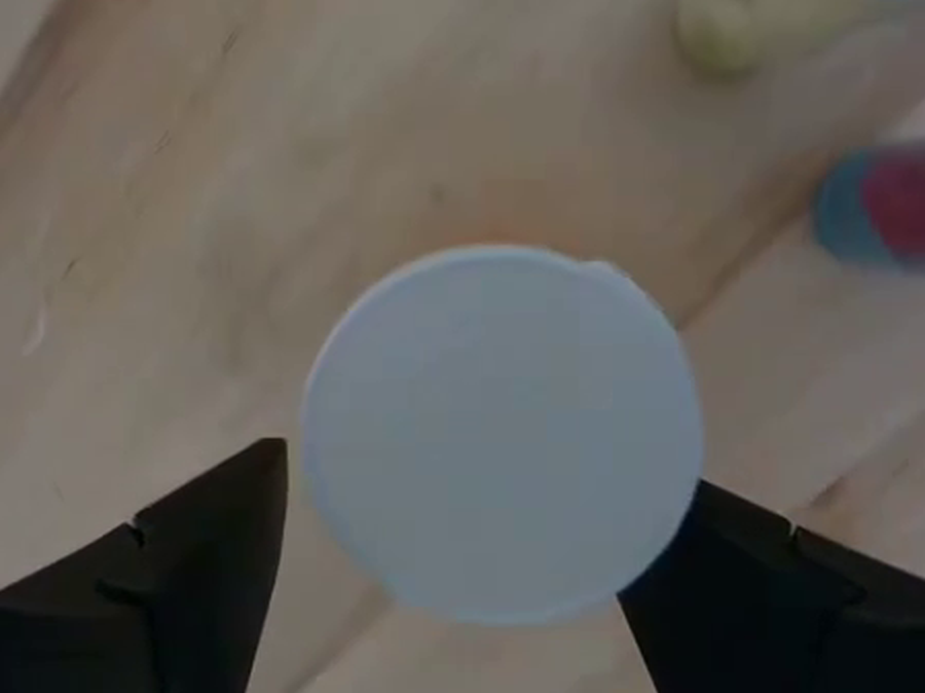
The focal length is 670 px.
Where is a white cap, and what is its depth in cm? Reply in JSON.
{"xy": [502, 422], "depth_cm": 7.5}
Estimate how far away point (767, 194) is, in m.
0.131
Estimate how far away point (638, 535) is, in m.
0.074
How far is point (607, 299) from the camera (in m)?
0.071
